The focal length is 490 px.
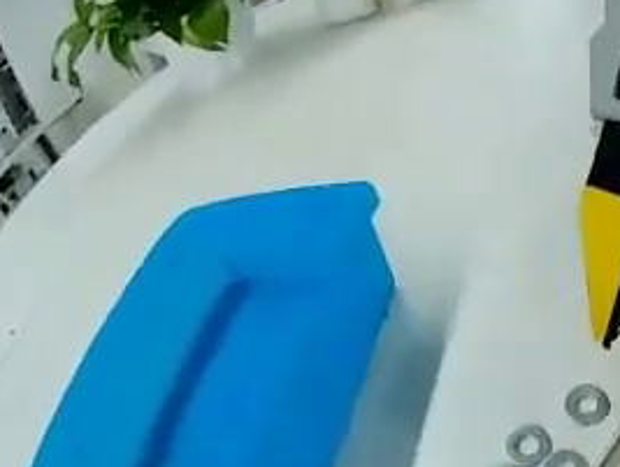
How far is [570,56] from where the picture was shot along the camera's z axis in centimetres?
35.6

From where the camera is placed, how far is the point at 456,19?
1.775 ft

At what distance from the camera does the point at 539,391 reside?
0.150 m

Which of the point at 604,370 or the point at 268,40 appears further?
the point at 268,40

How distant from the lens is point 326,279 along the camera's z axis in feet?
0.782

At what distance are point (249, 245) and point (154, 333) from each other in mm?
65

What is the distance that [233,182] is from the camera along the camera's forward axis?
40.1 centimetres

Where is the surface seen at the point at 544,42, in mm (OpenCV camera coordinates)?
(195, -187, 395)

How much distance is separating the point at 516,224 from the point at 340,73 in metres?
0.345

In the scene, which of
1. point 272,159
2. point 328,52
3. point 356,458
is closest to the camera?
point 356,458

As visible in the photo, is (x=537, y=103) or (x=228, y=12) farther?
(x=228, y=12)

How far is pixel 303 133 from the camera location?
1.361ft

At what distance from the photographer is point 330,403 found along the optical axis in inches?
6.69

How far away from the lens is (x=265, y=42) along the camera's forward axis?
83.6 centimetres

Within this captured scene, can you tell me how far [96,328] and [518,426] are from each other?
12.02 inches

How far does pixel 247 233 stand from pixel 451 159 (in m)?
0.130

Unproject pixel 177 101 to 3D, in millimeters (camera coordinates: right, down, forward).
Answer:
(-232, -220, 778)

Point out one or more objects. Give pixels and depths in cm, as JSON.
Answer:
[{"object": "blue container", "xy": [212, 400], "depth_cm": 21.9}, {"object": "white table", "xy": [502, 96], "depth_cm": 33.2}]
